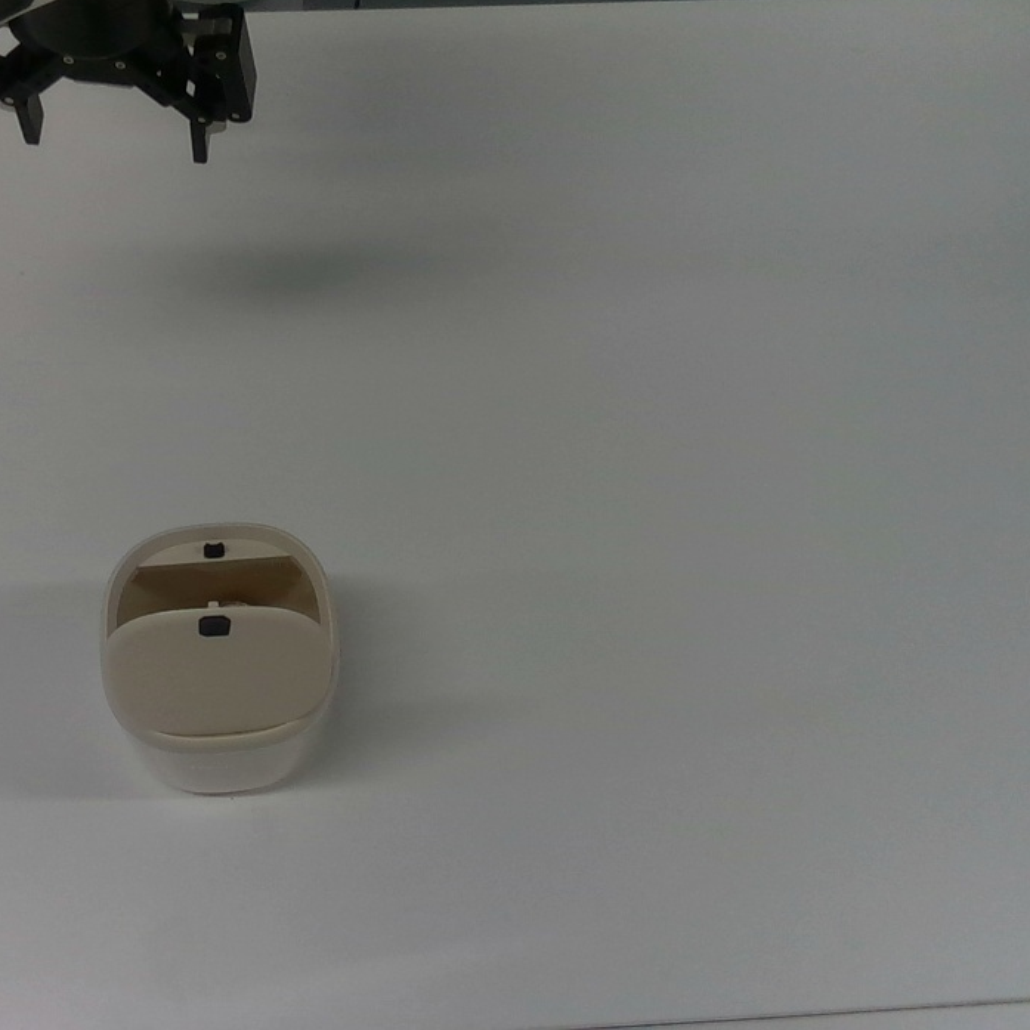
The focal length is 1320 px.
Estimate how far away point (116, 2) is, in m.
0.584
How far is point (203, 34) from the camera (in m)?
0.638
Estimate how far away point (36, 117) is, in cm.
72.2
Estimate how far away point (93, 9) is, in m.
0.581
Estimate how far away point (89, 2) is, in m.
0.577
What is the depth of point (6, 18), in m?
0.639
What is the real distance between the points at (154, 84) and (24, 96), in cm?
7.7
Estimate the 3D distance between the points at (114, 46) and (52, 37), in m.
0.028
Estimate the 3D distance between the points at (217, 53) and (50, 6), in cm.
8.8
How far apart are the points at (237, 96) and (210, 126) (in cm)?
3.8
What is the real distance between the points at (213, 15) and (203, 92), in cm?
5.1
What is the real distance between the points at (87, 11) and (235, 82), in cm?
9.6
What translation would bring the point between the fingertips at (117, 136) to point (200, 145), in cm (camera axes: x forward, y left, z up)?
-1.7, -4.8, -1.0
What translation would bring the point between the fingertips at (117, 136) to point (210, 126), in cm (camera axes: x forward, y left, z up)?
-2.8, -5.4, -0.2
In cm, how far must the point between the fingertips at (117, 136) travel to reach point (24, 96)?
6.2
